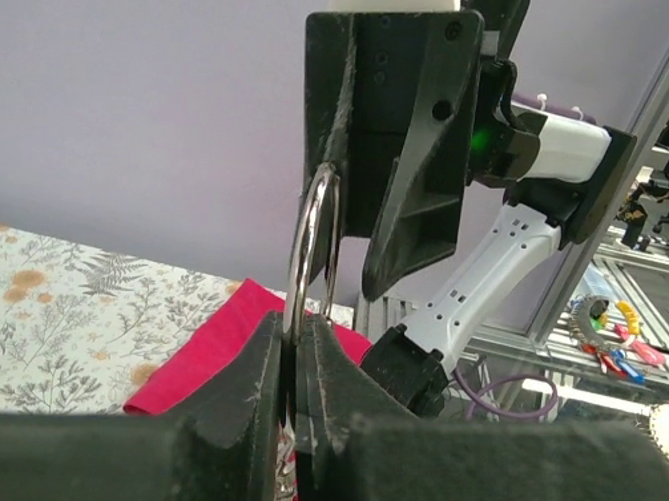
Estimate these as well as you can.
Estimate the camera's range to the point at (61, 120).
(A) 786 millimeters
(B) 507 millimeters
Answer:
(A)
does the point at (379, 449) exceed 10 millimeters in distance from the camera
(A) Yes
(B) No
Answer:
(A)
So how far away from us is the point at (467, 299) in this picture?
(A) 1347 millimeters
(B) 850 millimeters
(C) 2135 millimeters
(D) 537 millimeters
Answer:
(D)
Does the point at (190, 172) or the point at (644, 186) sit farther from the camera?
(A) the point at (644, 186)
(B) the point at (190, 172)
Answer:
(A)
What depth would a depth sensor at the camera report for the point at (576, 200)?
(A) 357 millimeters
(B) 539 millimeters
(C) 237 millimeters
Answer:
(B)
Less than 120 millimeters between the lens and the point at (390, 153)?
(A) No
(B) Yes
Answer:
(A)
